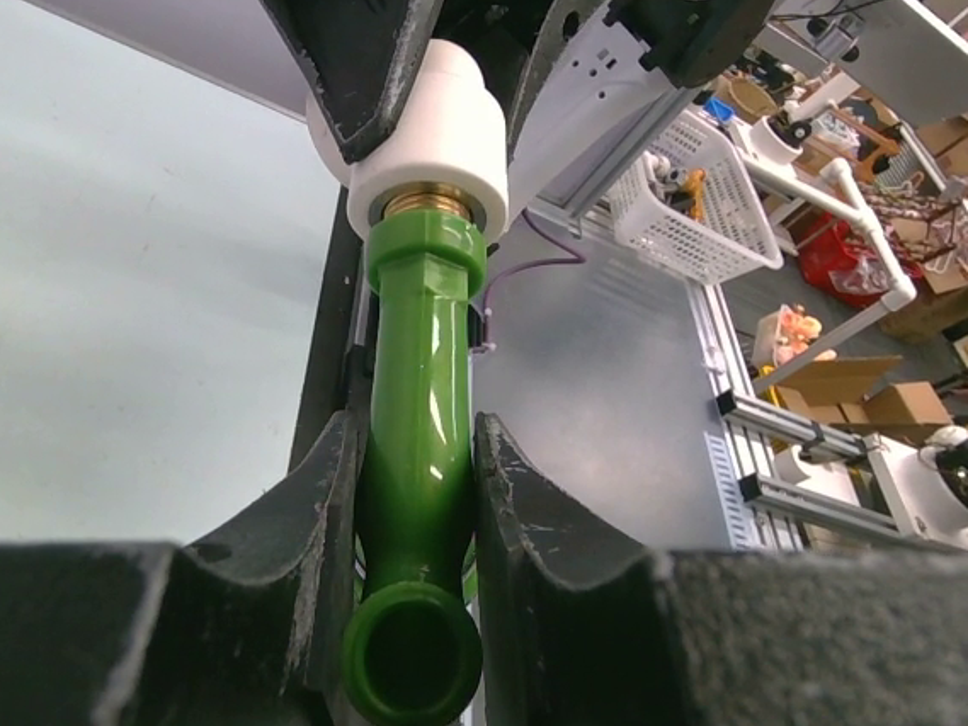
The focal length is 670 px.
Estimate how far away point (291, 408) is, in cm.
57.3
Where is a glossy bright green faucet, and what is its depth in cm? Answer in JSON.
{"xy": [410, 636], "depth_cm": 10.5}
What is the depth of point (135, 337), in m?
0.540
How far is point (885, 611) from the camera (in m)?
0.033
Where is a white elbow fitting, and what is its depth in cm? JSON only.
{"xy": [444, 147], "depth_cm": 14.1}
